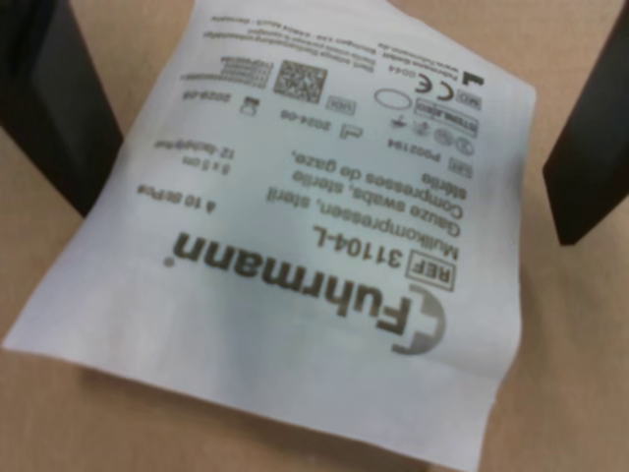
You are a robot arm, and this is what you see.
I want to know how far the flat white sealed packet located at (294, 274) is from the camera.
3.7 inches.
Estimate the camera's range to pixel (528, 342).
4.8 inches.
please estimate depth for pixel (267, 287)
3.6 inches.
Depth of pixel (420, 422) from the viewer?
3.6 inches.
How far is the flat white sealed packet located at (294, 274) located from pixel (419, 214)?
0.9 inches.
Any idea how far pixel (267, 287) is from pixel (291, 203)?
0.6 inches.
